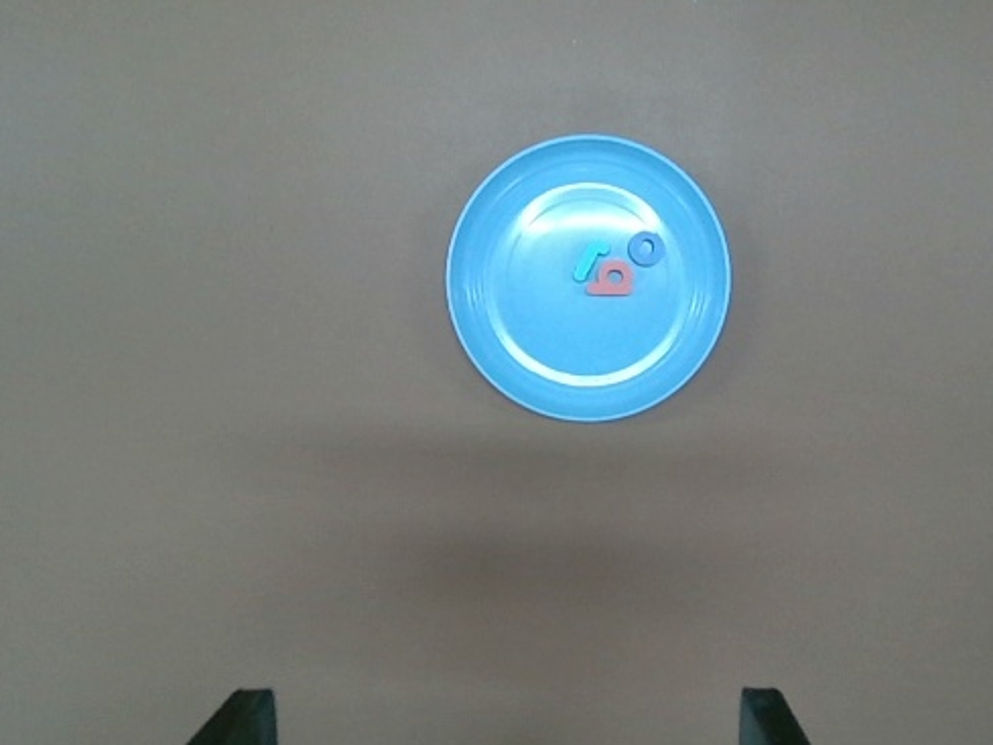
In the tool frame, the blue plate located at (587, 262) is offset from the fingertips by 3cm to the right, 13cm up and 41cm forward.
